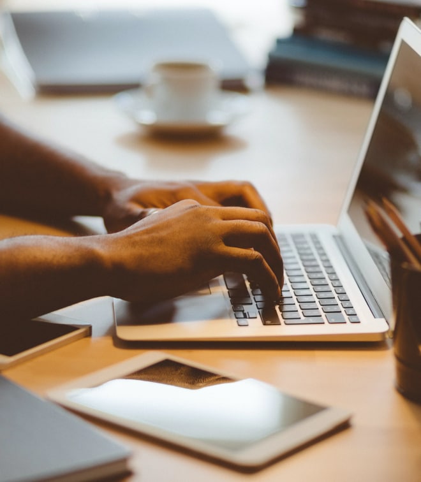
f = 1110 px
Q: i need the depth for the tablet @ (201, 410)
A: That's 28.6 inches.
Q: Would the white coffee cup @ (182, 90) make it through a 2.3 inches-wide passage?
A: No.
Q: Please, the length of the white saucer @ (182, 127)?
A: Maybe 6.0 inches.
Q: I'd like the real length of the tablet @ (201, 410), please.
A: 7.6 inches or so.
